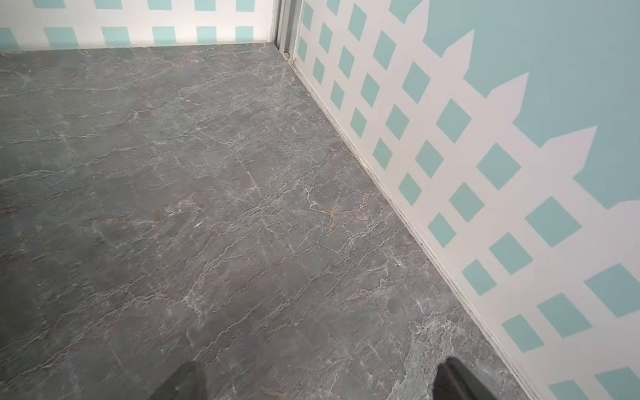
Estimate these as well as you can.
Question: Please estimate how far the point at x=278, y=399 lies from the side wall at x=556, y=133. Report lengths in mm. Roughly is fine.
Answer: 278 millimetres

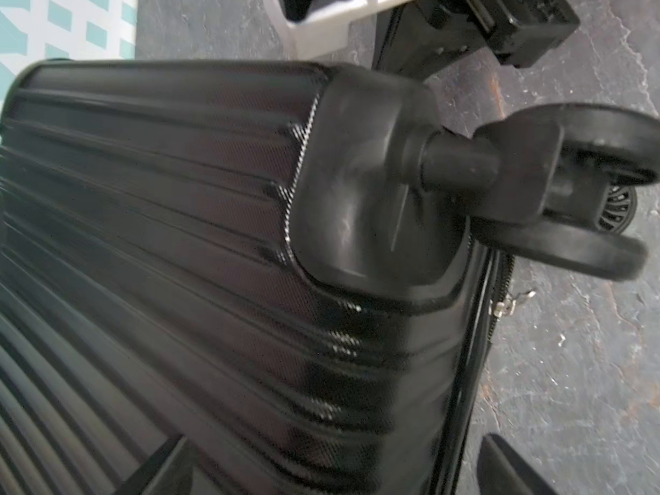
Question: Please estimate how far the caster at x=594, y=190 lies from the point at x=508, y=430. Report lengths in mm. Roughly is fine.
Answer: 220 millimetres

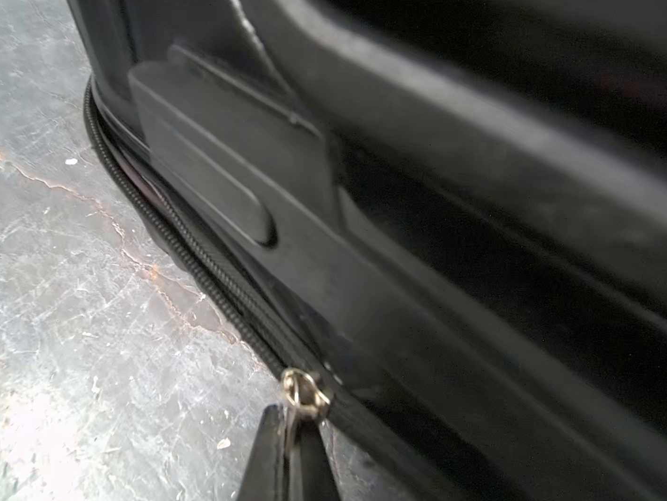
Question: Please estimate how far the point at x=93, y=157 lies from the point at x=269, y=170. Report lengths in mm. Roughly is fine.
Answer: 252 millimetres

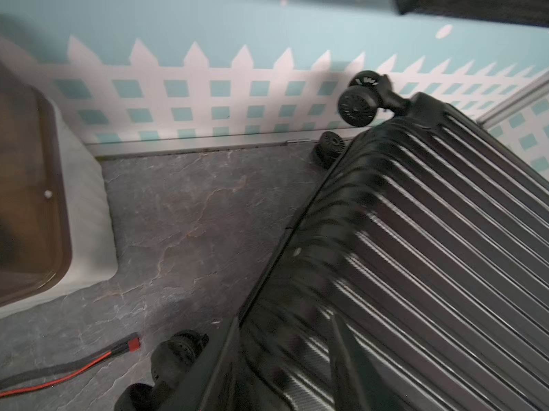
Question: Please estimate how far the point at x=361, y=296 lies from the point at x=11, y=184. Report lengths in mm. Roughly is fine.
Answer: 283 millimetres

